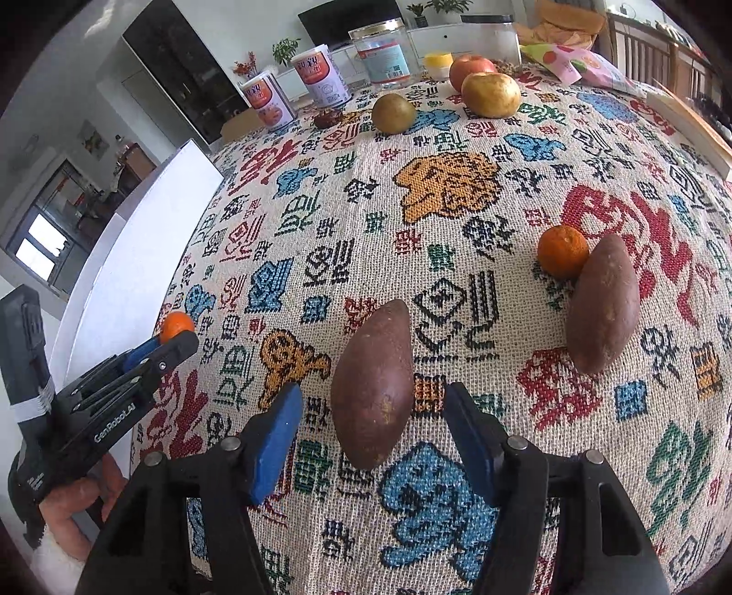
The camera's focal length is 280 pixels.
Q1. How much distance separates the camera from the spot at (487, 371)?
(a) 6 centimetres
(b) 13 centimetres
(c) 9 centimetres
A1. (b) 13 centimetres

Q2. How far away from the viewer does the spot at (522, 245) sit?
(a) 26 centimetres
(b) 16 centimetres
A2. (b) 16 centimetres

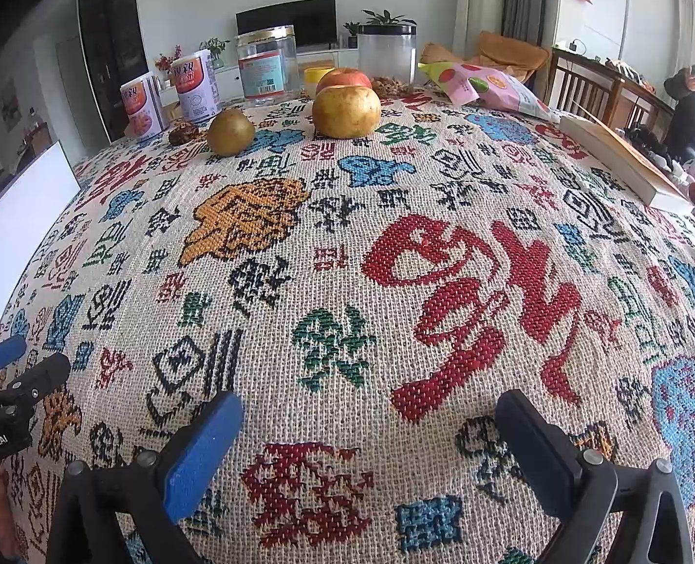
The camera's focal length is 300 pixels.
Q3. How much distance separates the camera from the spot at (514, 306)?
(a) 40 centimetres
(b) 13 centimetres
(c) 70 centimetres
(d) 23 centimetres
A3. (b) 13 centimetres

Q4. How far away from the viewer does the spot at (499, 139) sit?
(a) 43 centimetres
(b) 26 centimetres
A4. (b) 26 centimetres

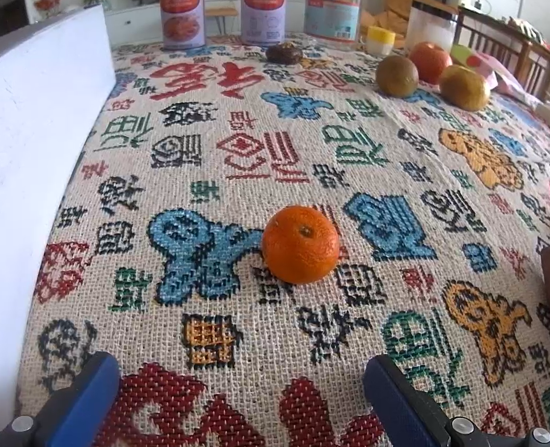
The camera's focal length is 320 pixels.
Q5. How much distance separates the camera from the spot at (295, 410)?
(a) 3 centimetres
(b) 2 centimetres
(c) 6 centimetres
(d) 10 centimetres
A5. (d) 10 centimetres

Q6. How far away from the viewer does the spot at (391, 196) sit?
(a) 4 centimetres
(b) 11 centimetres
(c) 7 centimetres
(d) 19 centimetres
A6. (d) 19 centimetres

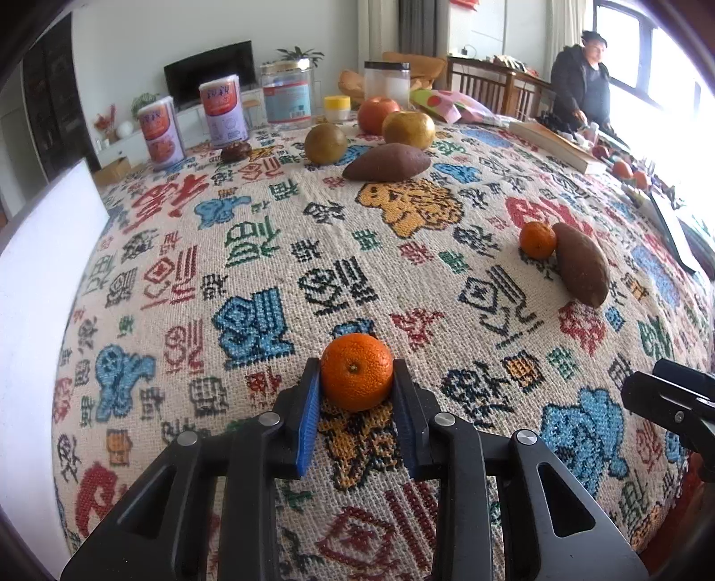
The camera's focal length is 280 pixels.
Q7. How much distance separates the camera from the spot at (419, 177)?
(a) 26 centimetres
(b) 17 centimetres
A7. (a) 26 centimetres

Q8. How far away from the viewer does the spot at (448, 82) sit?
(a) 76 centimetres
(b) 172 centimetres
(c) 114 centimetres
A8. (b) 172 centimetres

